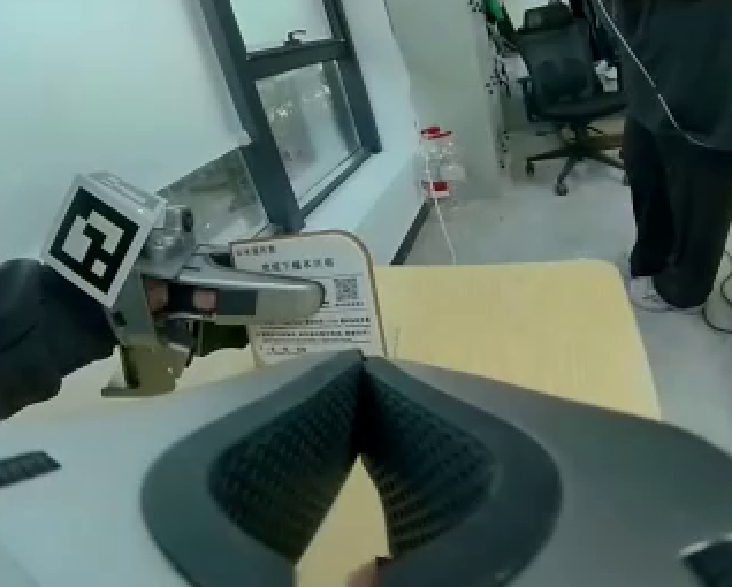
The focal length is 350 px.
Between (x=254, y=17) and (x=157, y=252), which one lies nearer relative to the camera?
(x=157, y=252)

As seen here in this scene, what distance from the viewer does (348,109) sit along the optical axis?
1.788 meters

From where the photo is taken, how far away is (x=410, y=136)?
1.757 m

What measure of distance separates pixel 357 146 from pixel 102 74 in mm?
1438

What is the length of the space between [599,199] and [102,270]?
6.463 feet

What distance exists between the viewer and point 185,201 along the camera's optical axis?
40.81 inches

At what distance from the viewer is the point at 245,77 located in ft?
3.276

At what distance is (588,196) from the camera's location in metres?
1.581

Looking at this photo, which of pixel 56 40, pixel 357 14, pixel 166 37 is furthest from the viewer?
pixel 357 14

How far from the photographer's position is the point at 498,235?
158.5 cm

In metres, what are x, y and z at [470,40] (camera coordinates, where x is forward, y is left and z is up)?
(1.336, -0.526, 1.194)

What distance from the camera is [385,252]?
1.458 m

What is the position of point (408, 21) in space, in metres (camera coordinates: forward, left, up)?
(1.374, -0.222, 1.340)

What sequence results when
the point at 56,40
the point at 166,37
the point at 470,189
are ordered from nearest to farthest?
the point at 56,40 → the point at 166,37 → the point at 470,189

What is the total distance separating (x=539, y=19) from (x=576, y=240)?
148.3 centimetres

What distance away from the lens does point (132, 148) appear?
0.813 meters

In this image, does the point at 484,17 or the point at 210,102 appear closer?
the point at 210,102

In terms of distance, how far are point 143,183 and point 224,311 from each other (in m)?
0.890

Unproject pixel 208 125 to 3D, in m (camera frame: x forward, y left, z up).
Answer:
(1.018, 0.546, 0.542)

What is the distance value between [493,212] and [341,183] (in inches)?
32.23

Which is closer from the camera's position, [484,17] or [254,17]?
[254,17]

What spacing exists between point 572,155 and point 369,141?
119.6 centimetres

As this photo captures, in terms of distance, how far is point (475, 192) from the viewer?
6.096 ft
